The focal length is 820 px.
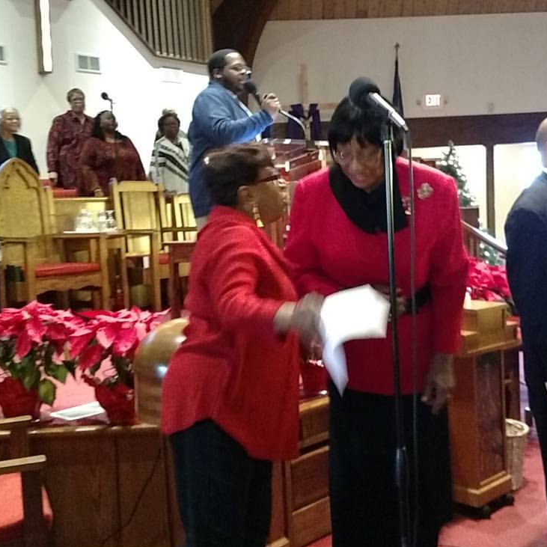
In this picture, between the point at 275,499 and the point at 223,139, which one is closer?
the point at 275,499

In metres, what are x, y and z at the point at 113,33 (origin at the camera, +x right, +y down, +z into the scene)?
(-1.50, -2.26, 7.69)

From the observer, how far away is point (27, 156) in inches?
246

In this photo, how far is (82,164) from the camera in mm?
6563

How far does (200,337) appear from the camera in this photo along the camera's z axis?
5.00 feet

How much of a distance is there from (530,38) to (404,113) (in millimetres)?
1787

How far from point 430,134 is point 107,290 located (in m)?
5.58

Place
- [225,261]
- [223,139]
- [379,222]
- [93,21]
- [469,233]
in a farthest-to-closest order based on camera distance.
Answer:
[93,21], [469,233], [223,139], [379,222], [225,261]

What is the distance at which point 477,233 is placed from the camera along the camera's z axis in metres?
4.07

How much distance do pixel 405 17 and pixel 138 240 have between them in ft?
17.6

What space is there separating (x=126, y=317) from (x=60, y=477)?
0.52 metres

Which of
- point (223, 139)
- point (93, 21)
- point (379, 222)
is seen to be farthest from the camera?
point (93, 21)

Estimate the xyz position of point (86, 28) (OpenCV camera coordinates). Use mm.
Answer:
(-1695, -2228, 7449)

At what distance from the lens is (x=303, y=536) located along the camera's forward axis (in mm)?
2564

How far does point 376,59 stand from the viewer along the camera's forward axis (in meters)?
9.74

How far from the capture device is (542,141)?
2.40 m

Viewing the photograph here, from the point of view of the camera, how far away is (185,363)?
1.54 meters

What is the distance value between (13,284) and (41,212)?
0.62m

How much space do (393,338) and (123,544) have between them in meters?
1.51

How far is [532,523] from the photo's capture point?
2665 mm

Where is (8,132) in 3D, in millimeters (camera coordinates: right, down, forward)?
(-1986, -1058, 6216)

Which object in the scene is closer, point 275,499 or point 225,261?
point 225,261

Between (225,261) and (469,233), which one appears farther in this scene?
(469,233)
